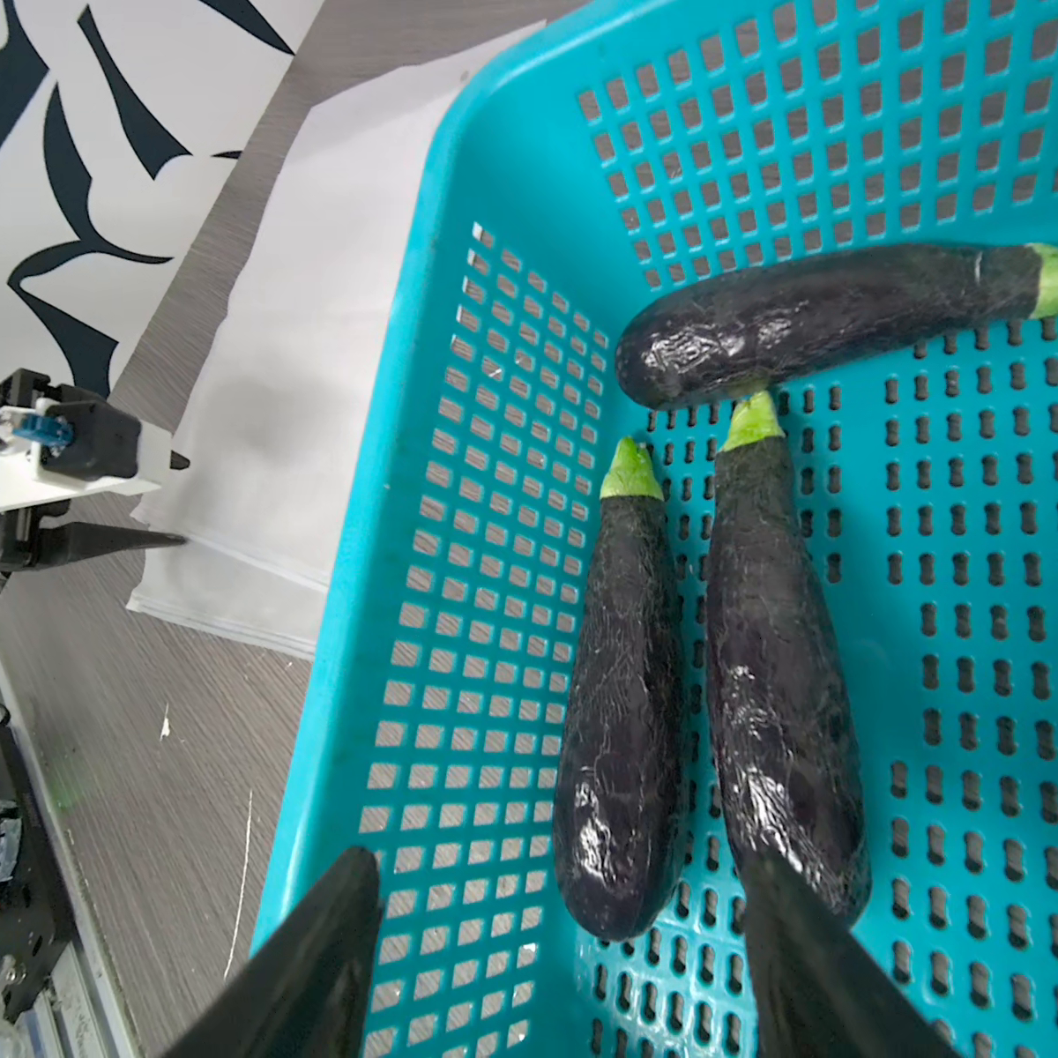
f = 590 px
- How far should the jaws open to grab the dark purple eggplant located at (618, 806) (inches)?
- around 1.4 inches
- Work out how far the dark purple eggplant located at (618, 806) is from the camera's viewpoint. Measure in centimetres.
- around 17.6 centimetres
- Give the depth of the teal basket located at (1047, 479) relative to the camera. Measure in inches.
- around 7.1 inches
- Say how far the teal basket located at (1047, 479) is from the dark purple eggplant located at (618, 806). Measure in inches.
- around 6.3 inches
